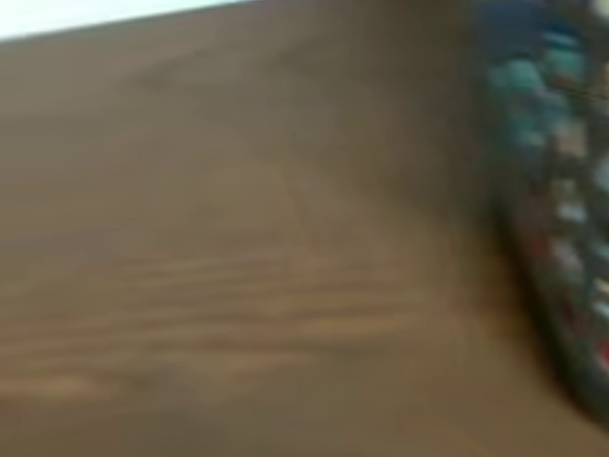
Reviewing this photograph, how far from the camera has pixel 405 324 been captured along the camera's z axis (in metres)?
0.34

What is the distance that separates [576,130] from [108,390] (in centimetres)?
20.3

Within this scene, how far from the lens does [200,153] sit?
1.503 feet

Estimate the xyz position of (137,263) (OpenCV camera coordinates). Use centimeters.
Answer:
(-7.7, 1.6, 38.9)

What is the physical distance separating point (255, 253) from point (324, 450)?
4.52 inches

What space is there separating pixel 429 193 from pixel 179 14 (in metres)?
0.28

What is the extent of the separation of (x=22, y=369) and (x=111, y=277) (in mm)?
60

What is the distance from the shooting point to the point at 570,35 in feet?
0.65

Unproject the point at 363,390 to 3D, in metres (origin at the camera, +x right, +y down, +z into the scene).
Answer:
(0.022, 0.060, 0.316)

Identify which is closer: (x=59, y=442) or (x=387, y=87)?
(x=59, y=442)

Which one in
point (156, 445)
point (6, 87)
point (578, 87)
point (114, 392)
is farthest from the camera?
point (6, 87)

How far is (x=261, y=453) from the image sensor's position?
0.981 feet

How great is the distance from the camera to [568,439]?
29.1cm

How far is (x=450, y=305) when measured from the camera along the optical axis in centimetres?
34.7

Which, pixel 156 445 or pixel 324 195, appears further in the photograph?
pixel 324 195

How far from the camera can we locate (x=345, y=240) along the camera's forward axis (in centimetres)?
38.7

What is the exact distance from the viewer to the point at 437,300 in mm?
351

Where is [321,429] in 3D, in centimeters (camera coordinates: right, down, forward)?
(0.6, 7.1, 30.4)

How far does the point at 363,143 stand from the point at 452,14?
0.534 ft

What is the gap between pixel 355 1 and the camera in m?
0.59

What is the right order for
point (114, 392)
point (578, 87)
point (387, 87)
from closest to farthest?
point (578, 87) < point (114, 392) < point (387, 87)

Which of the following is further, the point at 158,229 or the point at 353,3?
the point at 353,3

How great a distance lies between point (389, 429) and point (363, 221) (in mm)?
120
